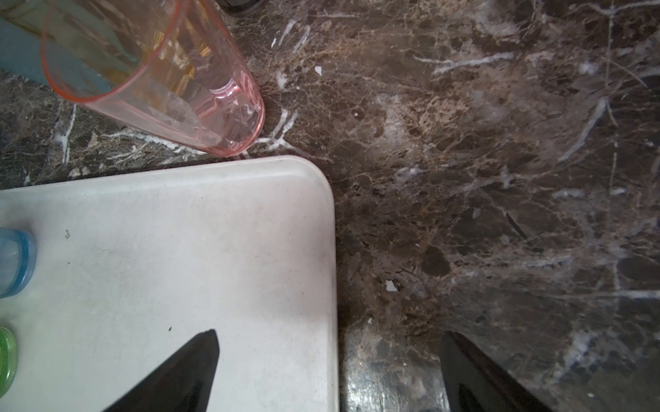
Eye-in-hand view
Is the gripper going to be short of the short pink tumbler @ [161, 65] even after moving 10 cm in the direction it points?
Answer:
No.
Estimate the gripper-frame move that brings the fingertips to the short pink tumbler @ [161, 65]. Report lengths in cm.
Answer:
Left by 7.1 cm, up by 9.6 cm, forward by 5.0 cm.
